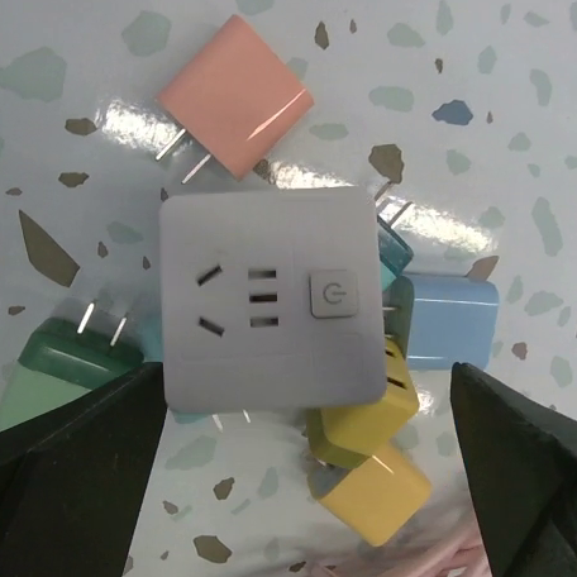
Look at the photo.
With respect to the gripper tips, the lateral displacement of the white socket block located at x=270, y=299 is 0.7 cm to the left.
